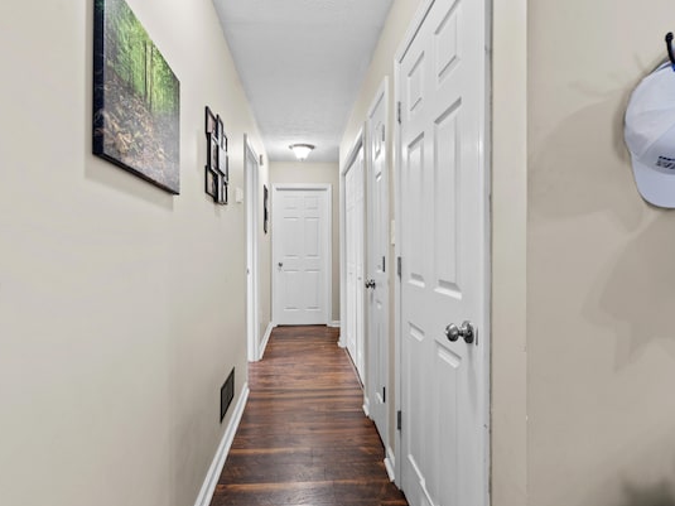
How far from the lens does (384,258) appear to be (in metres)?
2.30

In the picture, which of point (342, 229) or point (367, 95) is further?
point (342, 229)

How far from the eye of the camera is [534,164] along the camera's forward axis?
865 mm

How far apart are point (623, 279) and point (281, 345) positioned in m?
3.92

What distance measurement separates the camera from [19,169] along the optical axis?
602 millimetres

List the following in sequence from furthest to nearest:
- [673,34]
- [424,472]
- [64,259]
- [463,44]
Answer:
[424,472]
[463,44]
[673,34]
[64,259]

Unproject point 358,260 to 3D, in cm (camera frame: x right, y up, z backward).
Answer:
(19, -7, -364)

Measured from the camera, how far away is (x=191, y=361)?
5.20 ft

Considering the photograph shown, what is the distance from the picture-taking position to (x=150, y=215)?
1.17m

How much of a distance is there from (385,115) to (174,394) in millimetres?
1685

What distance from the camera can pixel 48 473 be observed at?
0.68 meters

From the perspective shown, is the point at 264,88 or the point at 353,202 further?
the point at 353,202

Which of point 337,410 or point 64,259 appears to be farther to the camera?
point 337,410

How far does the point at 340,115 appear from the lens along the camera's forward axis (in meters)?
3.67

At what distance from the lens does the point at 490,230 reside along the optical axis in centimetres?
104

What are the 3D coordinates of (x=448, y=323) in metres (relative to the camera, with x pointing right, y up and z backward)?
(0.36, -0.23, -1.31)

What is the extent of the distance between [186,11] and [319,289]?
4.30 metres

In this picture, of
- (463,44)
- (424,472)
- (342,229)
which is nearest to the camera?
(463,44)

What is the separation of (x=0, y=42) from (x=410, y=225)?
1.44 meters

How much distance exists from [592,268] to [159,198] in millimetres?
1193

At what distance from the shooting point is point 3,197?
0.57 m

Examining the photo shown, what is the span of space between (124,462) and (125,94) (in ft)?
3.04

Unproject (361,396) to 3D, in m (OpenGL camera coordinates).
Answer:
(0.18, -1.09, -3.03)
